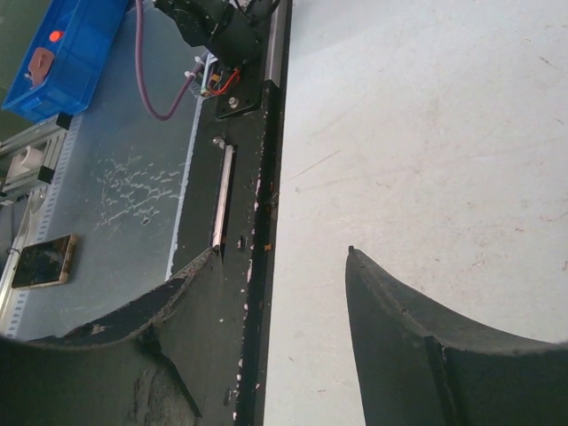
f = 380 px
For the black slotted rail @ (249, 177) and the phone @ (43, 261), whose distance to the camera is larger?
the phone
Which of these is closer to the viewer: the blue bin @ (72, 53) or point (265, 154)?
point (265, 154)
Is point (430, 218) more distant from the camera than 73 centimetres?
no
